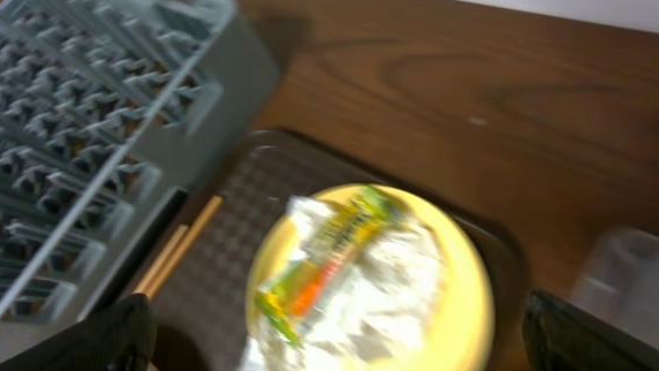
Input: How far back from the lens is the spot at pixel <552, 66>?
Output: 34.3 cm
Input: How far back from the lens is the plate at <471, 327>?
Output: 26.4 cm
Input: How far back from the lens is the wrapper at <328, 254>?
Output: 29.7 cm
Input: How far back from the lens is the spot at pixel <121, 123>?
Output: 43.5 cm
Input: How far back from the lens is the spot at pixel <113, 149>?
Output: 42.6 cm
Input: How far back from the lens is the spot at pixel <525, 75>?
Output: 34.6 cm
